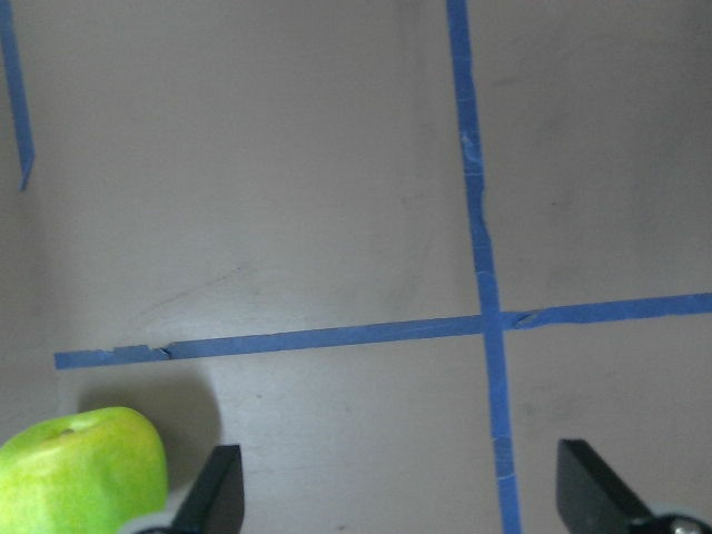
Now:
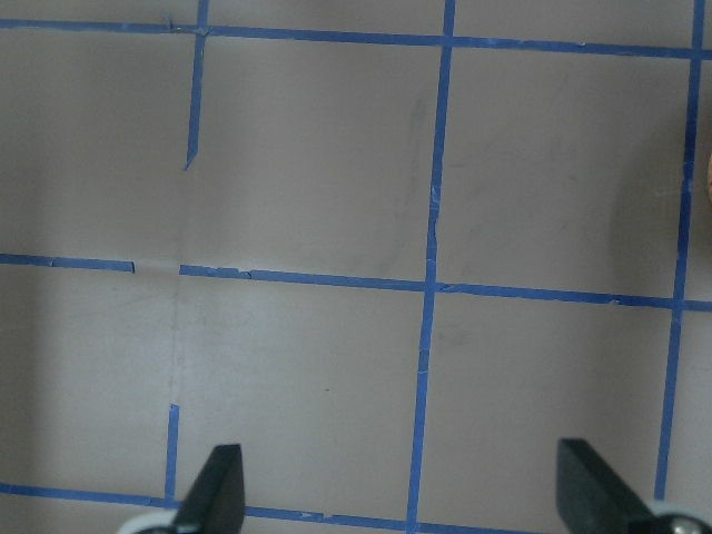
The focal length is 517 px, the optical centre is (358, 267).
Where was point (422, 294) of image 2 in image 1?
[480, 337]
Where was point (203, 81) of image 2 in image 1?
[18, 31]
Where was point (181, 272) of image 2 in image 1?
[60, 366]
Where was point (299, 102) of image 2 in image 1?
[187, 28]
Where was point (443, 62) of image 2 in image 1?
out of view
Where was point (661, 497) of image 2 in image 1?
out of view
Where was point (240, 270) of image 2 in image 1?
[153, 349]
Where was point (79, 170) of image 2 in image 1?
out of view
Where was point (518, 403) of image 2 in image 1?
[697, 507]
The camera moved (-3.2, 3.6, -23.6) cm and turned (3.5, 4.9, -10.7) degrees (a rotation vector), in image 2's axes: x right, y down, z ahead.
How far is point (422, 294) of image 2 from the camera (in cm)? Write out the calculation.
Match in image 1: (480, 337)
Lens distortion: small
Without the rotation = (480, 337) rotated by (-3.5, -4.9, 10.7) degrees = (418, 385)
Parallax in y = 385 − 294 = 91 px
Pixels from centre = 385 − 267 = 118 px
Depth = (focal length × move down − pixels from centre × move ahead) / parallax = (517 × 3.6 − 118 × (-23.6)) / 91 = (1861.2 − (-2784.8)) / 91 = 4646 / 91 = 51.1 cm
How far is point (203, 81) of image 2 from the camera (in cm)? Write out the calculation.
Match in image 1: (18, 31)
Lens distortion: small
Without the rotation = (18, 31) rotated by (-3.5, -4.9, 10.7) degrees = (12, -8)
Parallax in x = 12 − 203 = -191 px
Pixels from centre = 12 − 358 = -346 px
Depth = (focal length × move right − pixels from centre × move ahead) / parallax = (517 × (-3.2) − (-346) × (-23.6)) / (-191) = (-1654.4 − 8165.6) / (-191) = -9820 / (-191) = 51.4 cm
